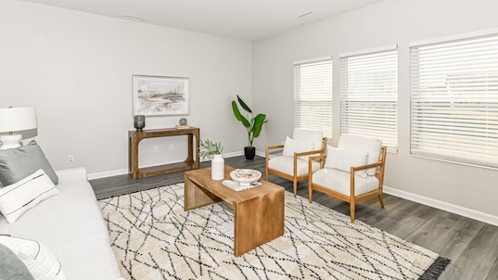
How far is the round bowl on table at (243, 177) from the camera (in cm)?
270.3
